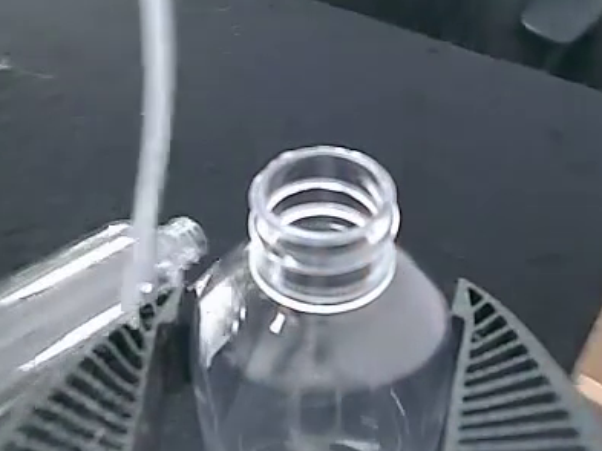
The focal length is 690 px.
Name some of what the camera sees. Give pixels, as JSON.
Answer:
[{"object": "tube", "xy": [149, 49]}]

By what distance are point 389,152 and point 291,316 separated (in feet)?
0.860

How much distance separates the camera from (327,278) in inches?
4.09

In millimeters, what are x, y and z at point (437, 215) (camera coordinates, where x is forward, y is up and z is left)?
(332, 5, -64)

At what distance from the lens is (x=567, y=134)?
38.3cm

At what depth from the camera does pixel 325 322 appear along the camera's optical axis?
10.8 cm

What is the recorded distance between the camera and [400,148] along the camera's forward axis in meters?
0.364

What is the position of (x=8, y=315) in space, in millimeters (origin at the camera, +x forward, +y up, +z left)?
(263, -34, 111)

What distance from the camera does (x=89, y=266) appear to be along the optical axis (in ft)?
0.919

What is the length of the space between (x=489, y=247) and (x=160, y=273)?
0.486ft

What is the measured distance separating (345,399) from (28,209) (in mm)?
244

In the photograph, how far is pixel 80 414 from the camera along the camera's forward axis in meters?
0.096

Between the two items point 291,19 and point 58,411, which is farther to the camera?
point 291,19

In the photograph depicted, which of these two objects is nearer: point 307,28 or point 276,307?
point 276,307

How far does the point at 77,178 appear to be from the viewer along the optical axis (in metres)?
0.329

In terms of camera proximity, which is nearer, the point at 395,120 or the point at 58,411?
the point at 58,411

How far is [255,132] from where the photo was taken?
36.3 centimetres

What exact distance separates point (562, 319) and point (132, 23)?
29.9 centimetres
